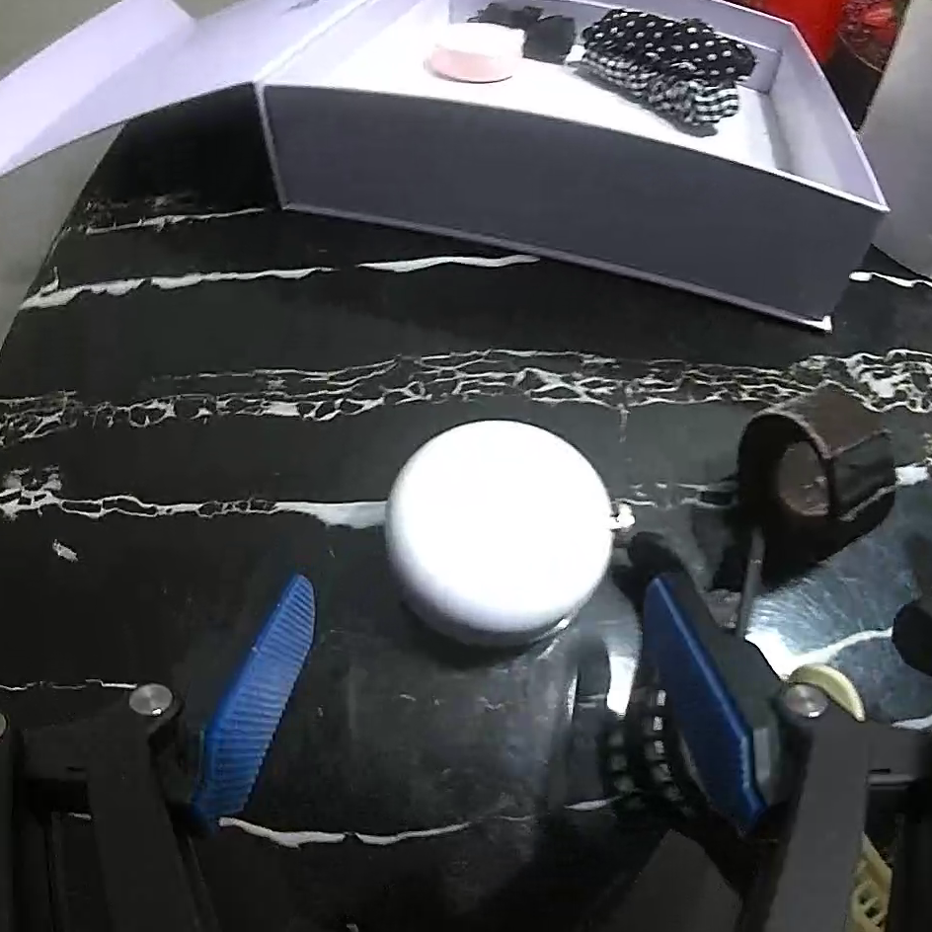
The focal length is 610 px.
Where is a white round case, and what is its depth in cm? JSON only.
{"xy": [498, 530], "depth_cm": 12.8}
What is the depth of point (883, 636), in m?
0.150
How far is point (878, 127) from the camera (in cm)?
22.1
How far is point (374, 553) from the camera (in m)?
0.157
